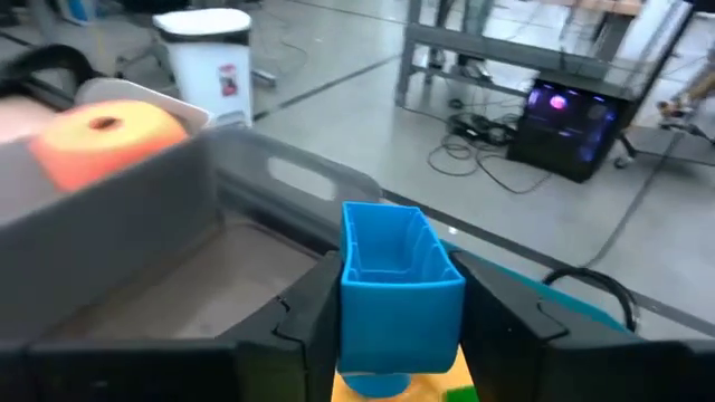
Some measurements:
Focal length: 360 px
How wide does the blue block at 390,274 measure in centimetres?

approximately 2.9 cm

